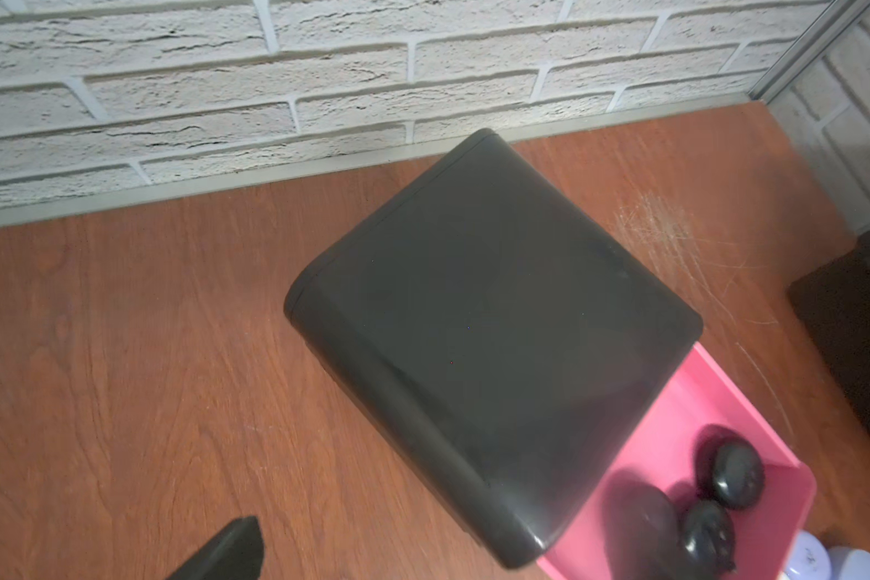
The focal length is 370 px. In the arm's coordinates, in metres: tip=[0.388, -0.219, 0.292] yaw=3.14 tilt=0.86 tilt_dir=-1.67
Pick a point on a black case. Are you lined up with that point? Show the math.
Black case: at (503, 339)
Going straight down, the gripper lands at: (407, 488)
Gap right in the picture: about 0.048 m
Gap up in the picture: about 0.079 m
Picture right, in the arm's axes = (cos(yaw), sin(yaw)) = (cos(3.14), sin(3.14)) = (-1.000, 0.002)
Picture up, in the arm's axes = (-sin(yaw), cos(yaw)) = (-0.002, -1.000)
Move = gap right * picture right + gap up * picture up = 0.048 * (-1.000, 0.002) + 0.079 * (-0.002, -1.000) = (-0.048, -0.079) m
Goal = tip + move = (0.388, -0.219) + (-0.048, -0.079) = (0.340, -0.298) m
Distance to move = sqrt((-0.048)^2 + (-0.079)^2) = 0.092 m
Lined up (within 0.02 m)? 0.092 >= 0.02, so no
